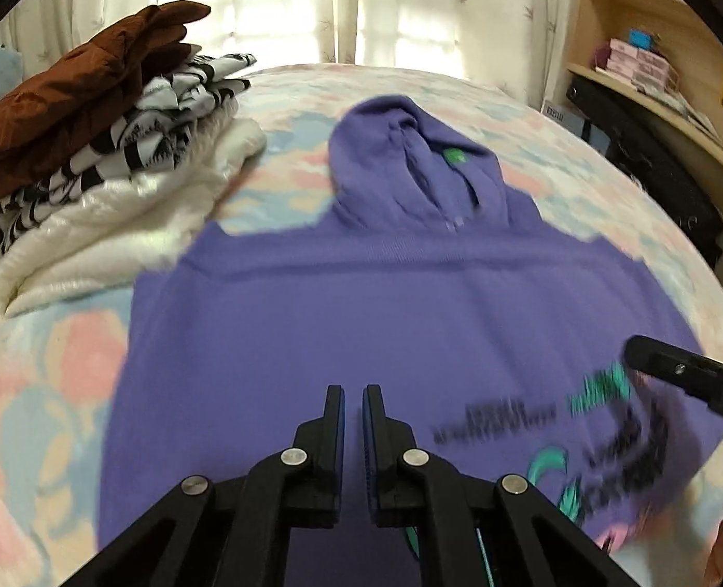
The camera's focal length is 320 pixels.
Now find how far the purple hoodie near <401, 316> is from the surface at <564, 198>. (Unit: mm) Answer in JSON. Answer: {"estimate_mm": 380}
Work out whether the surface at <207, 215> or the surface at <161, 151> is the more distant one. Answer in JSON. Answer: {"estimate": "surface at <207, 215>"}
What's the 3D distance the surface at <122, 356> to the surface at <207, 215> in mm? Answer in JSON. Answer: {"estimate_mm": 152}
